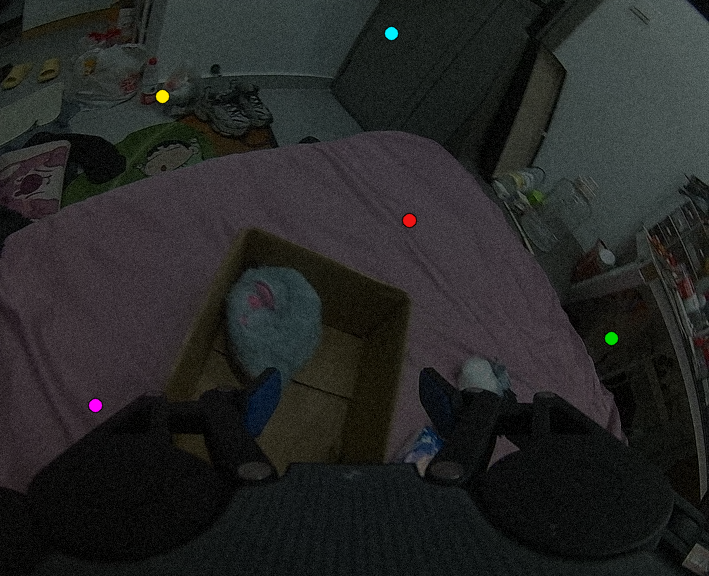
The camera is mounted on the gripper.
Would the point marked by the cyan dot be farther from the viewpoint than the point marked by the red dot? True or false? true
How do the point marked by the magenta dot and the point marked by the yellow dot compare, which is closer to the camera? the point marked by the magenta dot
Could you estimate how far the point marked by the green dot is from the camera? 73.2 centimeters
